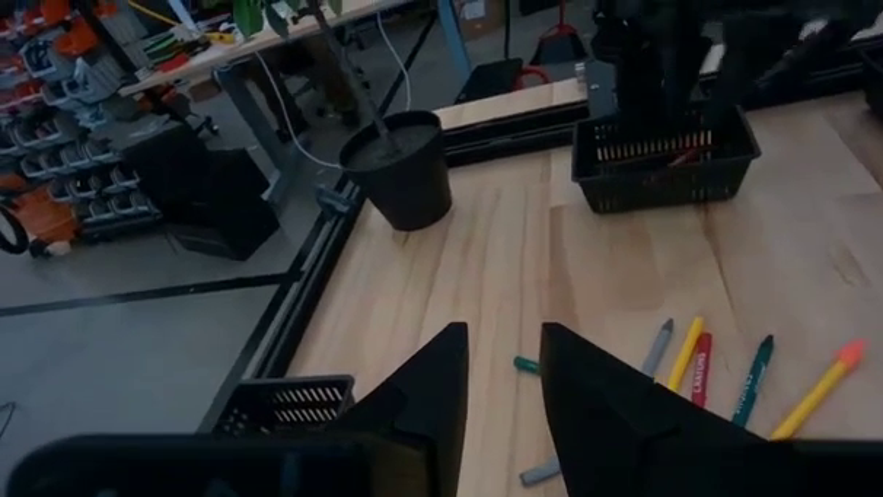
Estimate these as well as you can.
Prompt: How far ahead of your fingertips is the red crayon, counting only the way the gripper faces? Report lengths in meters. Leave out the unit.
Response: 0.200

Prompt: Give the straight-line distance between the green pen near (x=759, y=366) and the tool tip. Report lengths in meters. Leave out the unit.
Response: 0.277

Prompt: you're the gripper. is the yellow pencil near (x=850, y=354) less than 0.1 m from your fingertips?
Response: No

Prompt: how far left or right do the fingers have to go to be in line with the red crayon
Report lengths in meters. Leave out the unit. Use signs: + is right.
Response: 0.157

